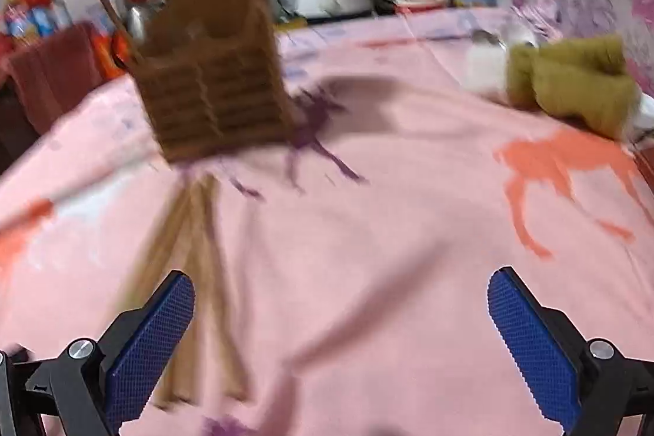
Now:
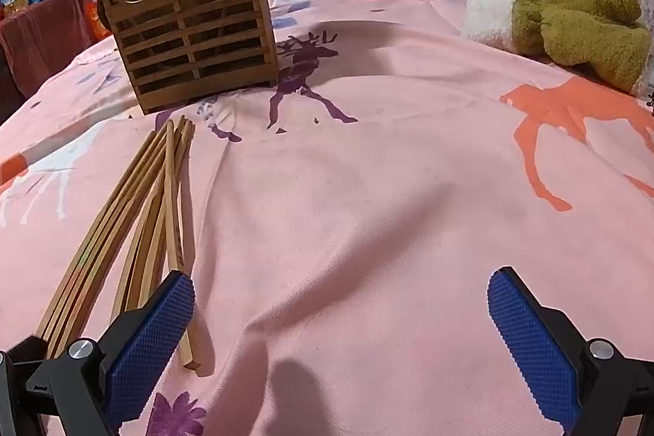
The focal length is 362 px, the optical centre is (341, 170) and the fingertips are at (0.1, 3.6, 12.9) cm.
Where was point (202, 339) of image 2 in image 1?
[245, 374]
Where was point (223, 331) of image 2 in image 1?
[262, 367]
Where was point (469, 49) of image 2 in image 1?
[466, 104]
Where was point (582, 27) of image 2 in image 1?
[570, 80]
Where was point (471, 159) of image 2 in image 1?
[466, 214]
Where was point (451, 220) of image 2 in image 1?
[450, 269]
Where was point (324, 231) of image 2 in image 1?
[341, 281]
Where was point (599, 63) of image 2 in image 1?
[586, 113]
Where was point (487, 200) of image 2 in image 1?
[480, 250]
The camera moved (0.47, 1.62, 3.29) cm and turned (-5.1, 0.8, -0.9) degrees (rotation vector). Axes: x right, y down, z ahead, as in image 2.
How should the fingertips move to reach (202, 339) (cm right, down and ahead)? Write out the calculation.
In image 1: (245, 374)
Lens distortion: large, but it mostly cancels out here
Corrected for the turn = (245, 374) rotated by (5.1, -0.8, 0.9) degrees = (241, 333)
Parallax in x = 241 - 202 = 39 px
Pixels from centre = 241 - 341 = -100 px
Depth = (focal length * move right - pixels from centre * move ahead) / parallax = (362 * 0.47 - (-100) * 3.29) / 39 = (170.14 - (-329)) / 39 = 499.14 / 39 = 12.8 cm
Right of the camera ≈ -5.7 cm
Down from the camera ≈ 6.9 cm
Offset = (right, down, depth) - fingertips = (-5.7, 6.9, 12.8) - (0.1, 3.6, 12.9) = (-5.8, 3.3, -0.1) cm
If I closed now, would that point be between the fingertips? no
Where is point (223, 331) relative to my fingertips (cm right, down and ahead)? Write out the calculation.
In image 1: (262, 367)
Lens distortion: large, but it mostly cancels out here
Corrected for the turn = (262, 367) rotated by (5.1, -0.8, 0.9) degrees = (257, 326)
Parallax in x = 257 - 223 = 34 px
Pixels from centre = 257 - 341 = -84 px
Depth = (focal length * move right - pixels from centre * move ahead) / parallax = (362 * 0.47 - (-84) * 3.29) / 34 = (170.14 - (-276.36)) / 34 = 446.5 / 34 = 13.1 cm
Right of the camera ≈ -4.8 cm
Down from the camera ≈ 6.6 cm
Offset = (right, down, depth) - fingertips = (-4.8, 6.6, 13.1) - (0.1, 3.6, 12.9) = (-4.9, 3.0, 0.2) cm
If I closed now, would that point be between the fingertips? no
